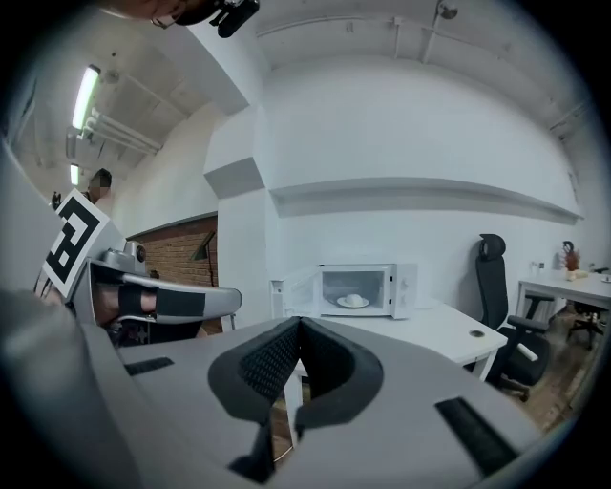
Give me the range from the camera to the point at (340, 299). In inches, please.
That's 27 in.
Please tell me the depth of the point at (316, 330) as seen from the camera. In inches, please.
The point at (316, 330) sits about 3 in away.
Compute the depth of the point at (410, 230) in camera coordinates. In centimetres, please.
Roughly 79 cm from the viewpoint.
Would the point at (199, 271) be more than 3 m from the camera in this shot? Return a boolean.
false
